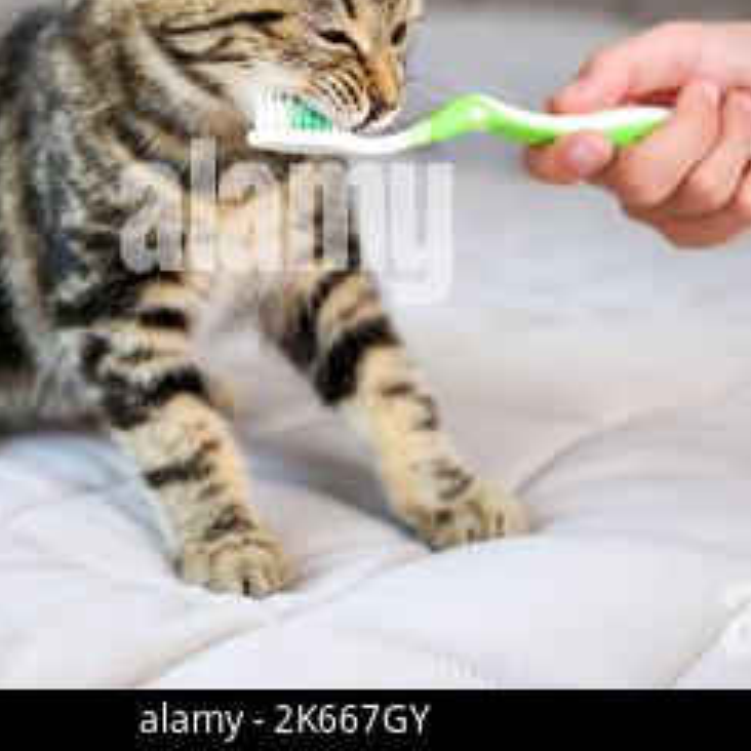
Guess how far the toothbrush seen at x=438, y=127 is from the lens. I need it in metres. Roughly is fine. 0.77 metres
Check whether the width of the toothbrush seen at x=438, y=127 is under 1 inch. yes
